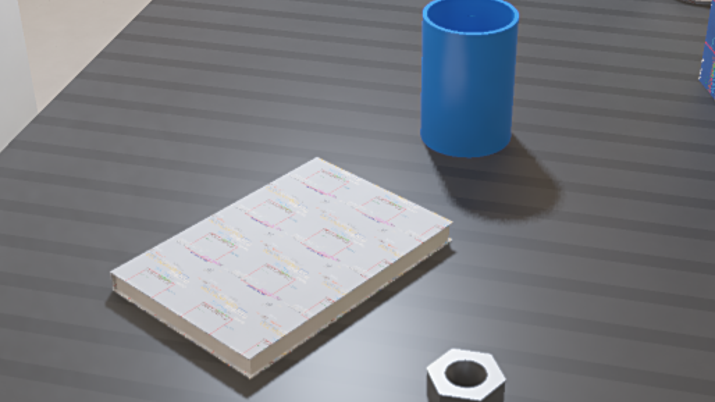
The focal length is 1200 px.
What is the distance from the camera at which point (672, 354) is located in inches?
27.85

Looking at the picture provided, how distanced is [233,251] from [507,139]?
0.250 metres

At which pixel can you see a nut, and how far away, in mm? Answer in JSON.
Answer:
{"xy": [465, 399], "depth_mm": 650}

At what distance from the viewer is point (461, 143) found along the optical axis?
35.19 inches

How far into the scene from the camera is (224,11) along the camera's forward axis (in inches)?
44.31

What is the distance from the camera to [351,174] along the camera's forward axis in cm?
85.2

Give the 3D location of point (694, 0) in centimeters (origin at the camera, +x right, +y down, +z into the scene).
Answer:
(31.9, -19.0, 112.5)

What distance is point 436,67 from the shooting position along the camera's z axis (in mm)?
871

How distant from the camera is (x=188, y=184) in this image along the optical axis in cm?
87.3

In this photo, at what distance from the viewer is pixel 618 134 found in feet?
3.040

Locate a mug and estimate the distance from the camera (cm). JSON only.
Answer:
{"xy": [468, 74], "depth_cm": 86.2}

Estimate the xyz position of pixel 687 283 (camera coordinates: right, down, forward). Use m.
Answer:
(0.213, 0.053, 0.765)

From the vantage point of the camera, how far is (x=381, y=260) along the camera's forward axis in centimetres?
76.4

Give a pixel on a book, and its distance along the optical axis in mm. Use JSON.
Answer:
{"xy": [281, 263], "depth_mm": 763}
